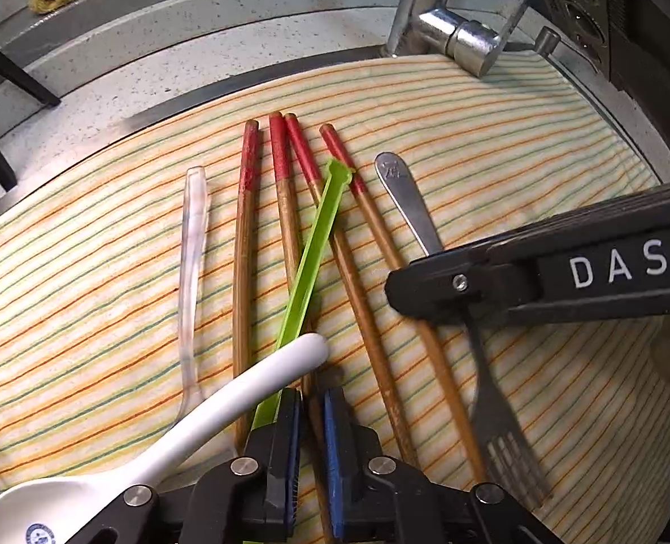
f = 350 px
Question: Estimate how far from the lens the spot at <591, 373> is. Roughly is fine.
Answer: around 5 in

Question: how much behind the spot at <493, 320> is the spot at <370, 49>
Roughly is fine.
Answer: around 5 in

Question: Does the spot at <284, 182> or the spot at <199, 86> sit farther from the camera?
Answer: the spot at <199, 86>

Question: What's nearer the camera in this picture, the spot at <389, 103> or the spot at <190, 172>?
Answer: the spot at <190, 172>

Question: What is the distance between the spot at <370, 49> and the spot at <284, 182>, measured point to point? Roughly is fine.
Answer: around 9 in

